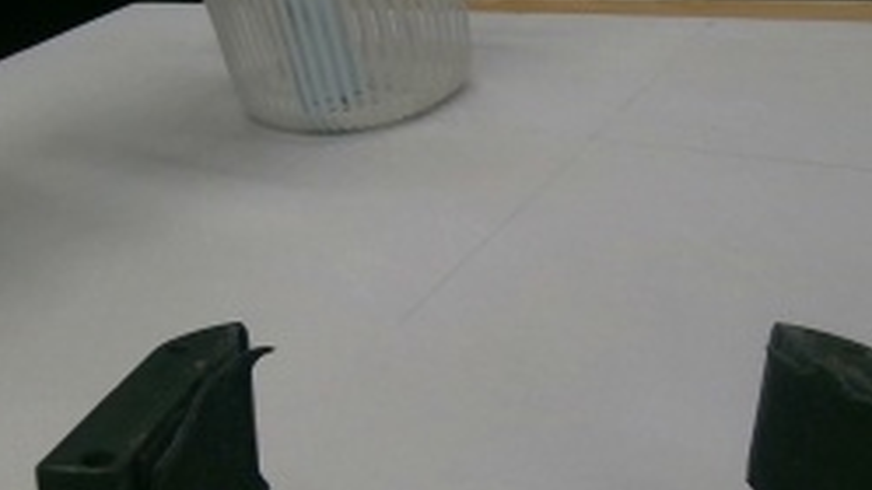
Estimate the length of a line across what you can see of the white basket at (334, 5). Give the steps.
Physical size ≈ 11.6 cm
Edge pixels: (218, 33), (467, 33)
Size in the image = 467 - 218 = 249 px
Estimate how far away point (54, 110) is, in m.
0.459
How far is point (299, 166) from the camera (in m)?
0.340
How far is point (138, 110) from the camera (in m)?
0.435
